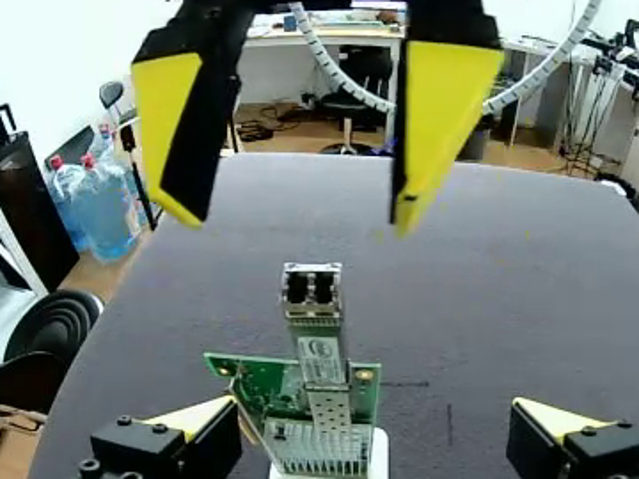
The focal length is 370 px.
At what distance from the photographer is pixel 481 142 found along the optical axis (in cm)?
214.1

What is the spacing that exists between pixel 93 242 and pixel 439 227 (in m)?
1.707

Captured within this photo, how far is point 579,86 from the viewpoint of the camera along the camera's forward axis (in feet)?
6.249

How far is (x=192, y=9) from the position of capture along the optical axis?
10.3 cm

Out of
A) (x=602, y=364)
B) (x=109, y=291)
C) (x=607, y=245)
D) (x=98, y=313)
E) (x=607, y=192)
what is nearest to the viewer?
(x=602, y=364)

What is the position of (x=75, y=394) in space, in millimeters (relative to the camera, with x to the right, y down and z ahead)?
(-232, 134, 270)

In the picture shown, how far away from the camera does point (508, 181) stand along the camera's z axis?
0.498 m

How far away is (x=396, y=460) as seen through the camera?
0.731 feet

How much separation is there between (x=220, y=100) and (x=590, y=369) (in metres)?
0.341

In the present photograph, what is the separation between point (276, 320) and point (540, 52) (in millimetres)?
2384

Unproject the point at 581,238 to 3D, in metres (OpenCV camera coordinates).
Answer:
(0.330, -0.007, 0.390)

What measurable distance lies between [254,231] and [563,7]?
2.914m

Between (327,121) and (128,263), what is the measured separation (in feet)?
6.239

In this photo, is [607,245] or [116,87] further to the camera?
[116,87]

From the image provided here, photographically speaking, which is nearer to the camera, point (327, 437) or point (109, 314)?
point (327, 437)

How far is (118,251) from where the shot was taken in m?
1.621

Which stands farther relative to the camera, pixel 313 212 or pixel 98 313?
pixel 98 313

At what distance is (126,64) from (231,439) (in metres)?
2.803

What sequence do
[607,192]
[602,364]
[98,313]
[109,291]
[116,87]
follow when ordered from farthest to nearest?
[116,87] → [109,291] → [98,313] → [607,192] → [602,364]

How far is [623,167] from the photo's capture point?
4.995 ft

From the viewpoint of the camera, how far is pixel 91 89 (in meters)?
1.928

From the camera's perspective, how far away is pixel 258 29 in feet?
7.660

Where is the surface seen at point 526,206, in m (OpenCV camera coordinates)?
(0.275, -0.048, 0.446)
